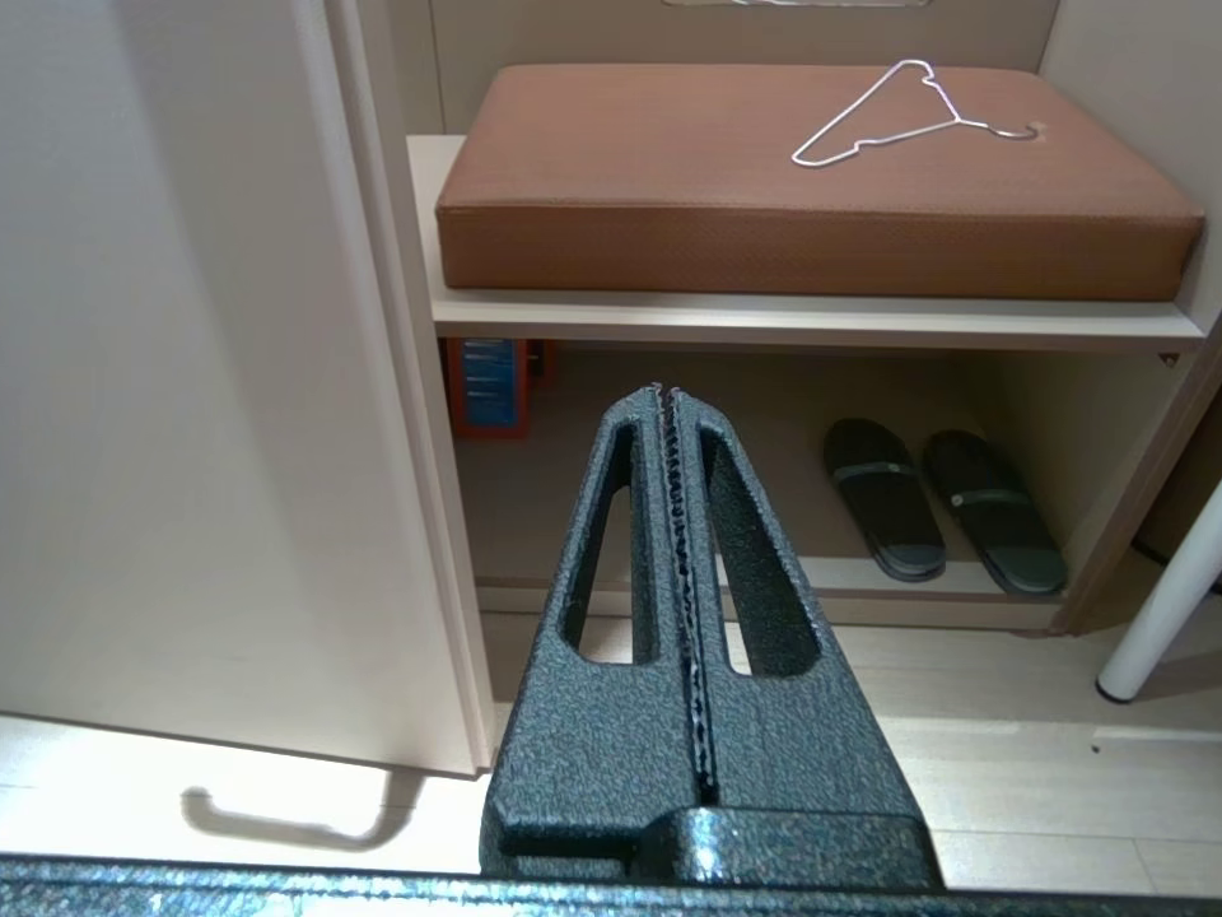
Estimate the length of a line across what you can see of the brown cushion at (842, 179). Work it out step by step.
True span ≈ 67.8 cm
Endpoints: (450, 172), (1174, 186)
Apparent span = √((1174 - 450)² + (186 - 172)²) = 724 px
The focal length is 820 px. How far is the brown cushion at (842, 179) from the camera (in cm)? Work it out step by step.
Depth = focal length × true span / apparent span = 820 × 67.8 / 724 = 76.8 cm
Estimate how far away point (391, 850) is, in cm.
82.7
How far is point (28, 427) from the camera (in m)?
0.64
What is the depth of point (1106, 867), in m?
0.80
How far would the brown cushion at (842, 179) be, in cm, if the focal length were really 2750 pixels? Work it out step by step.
Depth = focal length × true span / apparent span = 2750 × 67.8 / 724 = 257.5 cm
